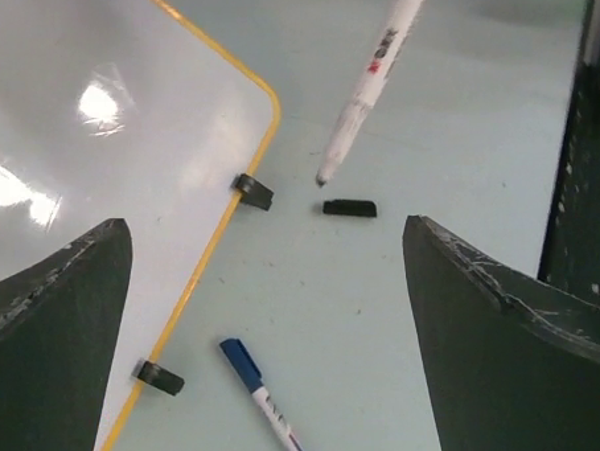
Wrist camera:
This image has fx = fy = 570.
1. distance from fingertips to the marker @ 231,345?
11.3 inches.
